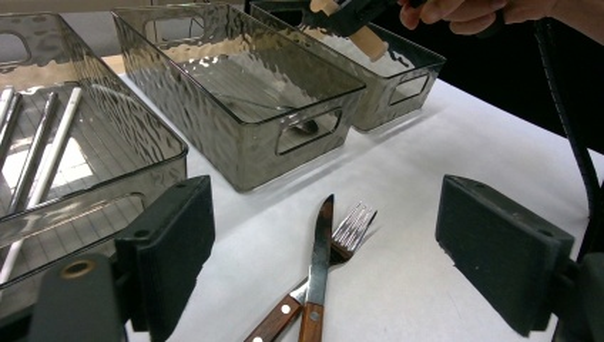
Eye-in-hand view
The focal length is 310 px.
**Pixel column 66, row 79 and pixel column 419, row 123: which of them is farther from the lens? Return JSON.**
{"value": "pixel column 419, row 123"}

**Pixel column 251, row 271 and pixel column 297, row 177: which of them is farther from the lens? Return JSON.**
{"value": "pixel column 297, row 177"}

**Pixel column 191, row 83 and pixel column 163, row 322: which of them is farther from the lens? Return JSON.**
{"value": "pixel column 191, row 83"}

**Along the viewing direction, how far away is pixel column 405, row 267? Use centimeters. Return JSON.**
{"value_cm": 25.2}

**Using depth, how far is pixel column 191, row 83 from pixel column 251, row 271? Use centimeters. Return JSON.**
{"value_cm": 16.5}

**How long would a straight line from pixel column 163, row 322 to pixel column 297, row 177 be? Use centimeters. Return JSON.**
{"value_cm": 24.2}

